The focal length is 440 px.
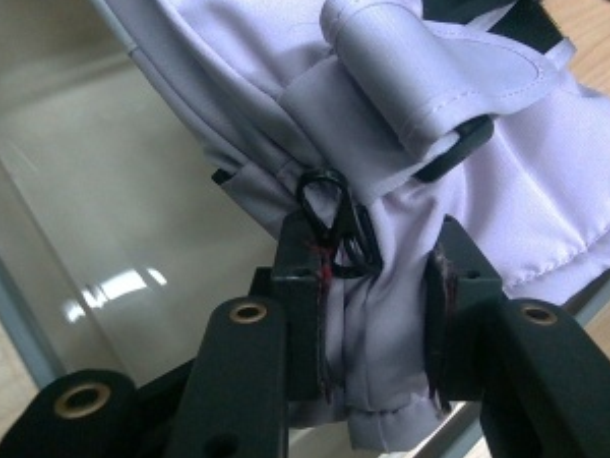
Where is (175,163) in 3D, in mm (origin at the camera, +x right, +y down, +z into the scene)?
(-68, -35, 238)

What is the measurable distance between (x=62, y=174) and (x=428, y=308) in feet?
0.672

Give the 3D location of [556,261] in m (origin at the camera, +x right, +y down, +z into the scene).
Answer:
(0.054, 0.007, 0.093)

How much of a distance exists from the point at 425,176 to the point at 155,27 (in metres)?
0.066

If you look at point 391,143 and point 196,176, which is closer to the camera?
point 391,143

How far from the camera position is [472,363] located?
0.256ft

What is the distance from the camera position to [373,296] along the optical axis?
3.59 inches

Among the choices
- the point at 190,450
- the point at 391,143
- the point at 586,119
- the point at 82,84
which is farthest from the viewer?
the point at 82,84

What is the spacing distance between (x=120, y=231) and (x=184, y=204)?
3.2 cm

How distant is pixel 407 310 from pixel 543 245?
34mm

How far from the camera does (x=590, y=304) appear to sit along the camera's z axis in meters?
0.146

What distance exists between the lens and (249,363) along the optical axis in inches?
2.39

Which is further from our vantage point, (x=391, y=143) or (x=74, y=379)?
(x=391, y=143)

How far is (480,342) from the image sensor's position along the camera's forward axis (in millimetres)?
76

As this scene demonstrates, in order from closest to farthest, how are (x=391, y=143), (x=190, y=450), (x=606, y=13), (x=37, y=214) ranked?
(x=190, y=450)
(x=391, y=143)
(x=37, y=214)
(x=606, y=13)

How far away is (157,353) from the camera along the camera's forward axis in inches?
7.74

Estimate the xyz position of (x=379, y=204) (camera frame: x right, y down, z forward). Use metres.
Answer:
(0.015, -0.005, 0.089)

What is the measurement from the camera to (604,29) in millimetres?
367

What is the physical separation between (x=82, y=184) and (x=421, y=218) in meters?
0.191

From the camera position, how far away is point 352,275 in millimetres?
90

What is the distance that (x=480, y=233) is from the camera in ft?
0.313

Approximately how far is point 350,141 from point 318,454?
0.513ft

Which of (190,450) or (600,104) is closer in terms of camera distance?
(190,450)
